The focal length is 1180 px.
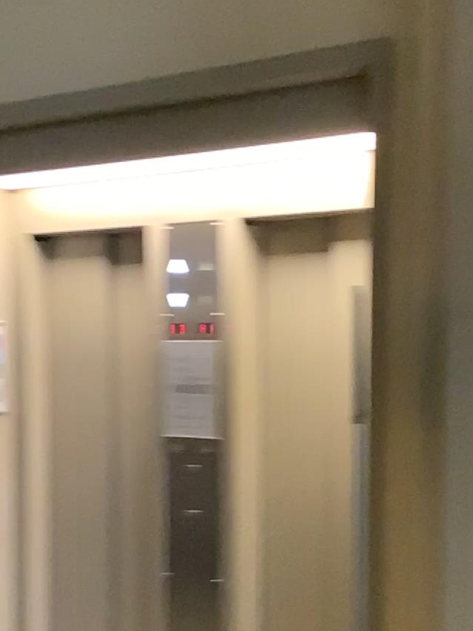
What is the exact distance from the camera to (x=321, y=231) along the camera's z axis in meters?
4.98

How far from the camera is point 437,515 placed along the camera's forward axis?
11.4ft

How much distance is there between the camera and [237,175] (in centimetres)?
493

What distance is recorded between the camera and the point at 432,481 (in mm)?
3558

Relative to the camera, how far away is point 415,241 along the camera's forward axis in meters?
3.76

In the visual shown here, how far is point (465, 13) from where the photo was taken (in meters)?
3.45

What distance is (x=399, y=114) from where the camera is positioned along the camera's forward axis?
13.0 ft

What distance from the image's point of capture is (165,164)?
5.06 meters
